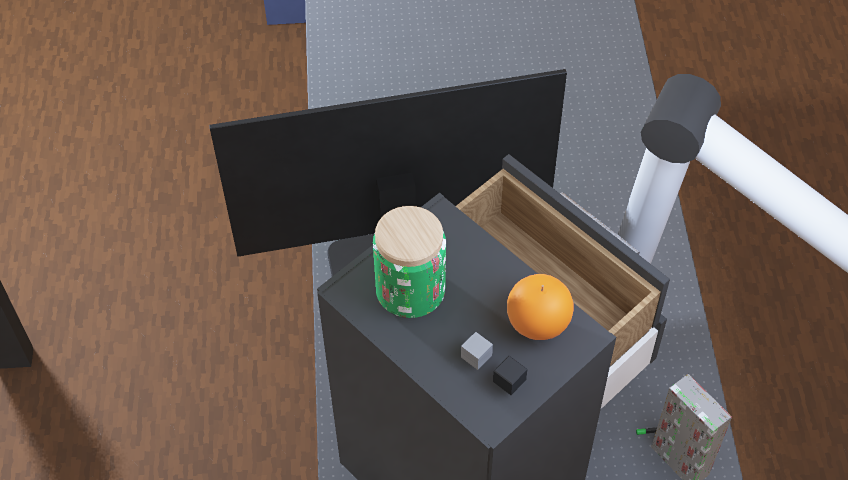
The box at x=690, y=430 sits 191 centimeters from the camera.
The distance from the camera to the monitor at x=378, y=159 comes out to 197 centimeters.
Seen from the camera, the surface at x=845, y=185 lies at a depth of 335 centimeters.
Relative to the camera, the surface at x=388, y=377 sits at a depth of 164 centimeters.
The distance from the camera to the block at x=510, y=375 comes out to 155 centimeters.
Comparing how far the surface at x=398, y=72 and the jar at x=409, y=261 are from the camera, the farther is the surface at x=398, y=72.
The surface at x=330, y=237 is at a depth of 211 centimeters.
